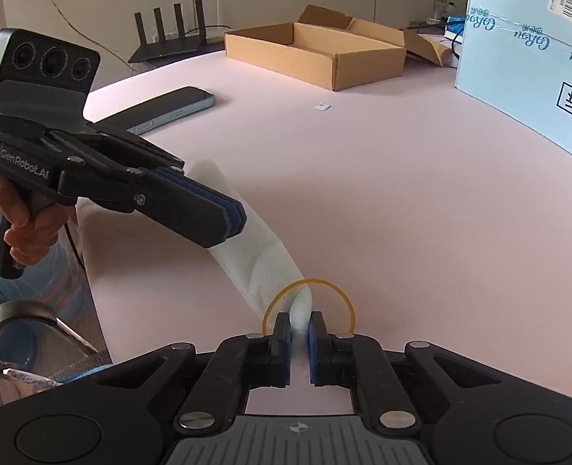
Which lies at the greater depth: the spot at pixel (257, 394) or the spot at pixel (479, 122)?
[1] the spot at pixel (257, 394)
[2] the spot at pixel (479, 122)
[2] the spot at pixel (479, 122)
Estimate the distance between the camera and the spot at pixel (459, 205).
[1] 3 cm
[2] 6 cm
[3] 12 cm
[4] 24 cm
[4] 24 cm
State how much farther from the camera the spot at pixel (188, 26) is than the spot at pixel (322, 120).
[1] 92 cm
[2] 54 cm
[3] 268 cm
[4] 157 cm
[1] 92 cm
